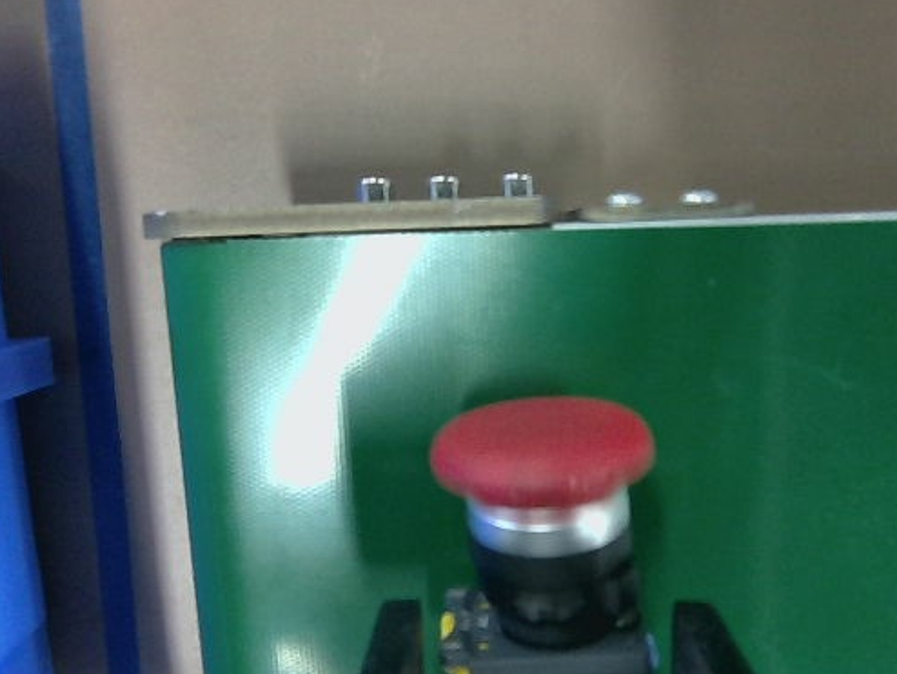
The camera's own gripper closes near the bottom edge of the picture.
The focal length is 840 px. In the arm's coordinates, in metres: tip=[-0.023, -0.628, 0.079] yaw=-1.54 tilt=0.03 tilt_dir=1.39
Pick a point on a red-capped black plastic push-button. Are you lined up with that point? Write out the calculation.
Red-capped black plastic push-button: pixel (543, 453)
Where the gripper would land: (558, 647)
Offset right in the image ≈ -0.004 m
Offset up in the image ≈ 0.042 m
Image right, in the arm's axes = (cos(yaw), sin(yaw)) = (cos(-1.54), sin(-1.54)) = (0.031, -1.000)
Image up, in the arm's axes = (-sin(yaw), cos(yaw)) = (1.000, 0.031)
Move = offset right * image right + offset up * image up = -0.004 * (0.031, -1.000) + 0.042 * (1.000, 0.031) = (0.042, 0.005) m
Goal = tip + move = (-0.023, -0.628) + (0.042, 0.005) = (0.019, -0.623) m
Length of the move = sqrt(0.042^2 + 0.005^2) = 0.042 m
Lined up (within 0.02 m)? 0.042 >= 0.02, so no
